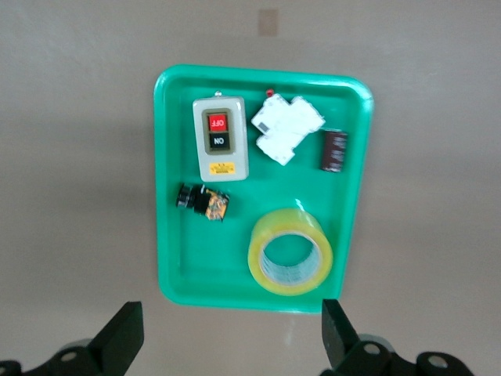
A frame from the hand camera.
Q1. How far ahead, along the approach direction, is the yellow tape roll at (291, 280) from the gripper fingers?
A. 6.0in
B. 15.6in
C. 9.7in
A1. C

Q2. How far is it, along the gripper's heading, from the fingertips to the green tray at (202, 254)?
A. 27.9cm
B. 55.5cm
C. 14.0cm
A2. A

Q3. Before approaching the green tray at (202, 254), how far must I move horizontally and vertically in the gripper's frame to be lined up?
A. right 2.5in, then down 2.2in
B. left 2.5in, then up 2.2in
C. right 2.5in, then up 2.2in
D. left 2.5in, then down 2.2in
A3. D

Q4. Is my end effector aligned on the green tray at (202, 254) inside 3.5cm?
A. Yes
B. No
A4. B

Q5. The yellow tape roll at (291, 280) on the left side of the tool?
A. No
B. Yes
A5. A

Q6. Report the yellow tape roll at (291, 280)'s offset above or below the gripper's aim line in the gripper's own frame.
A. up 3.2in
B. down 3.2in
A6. B

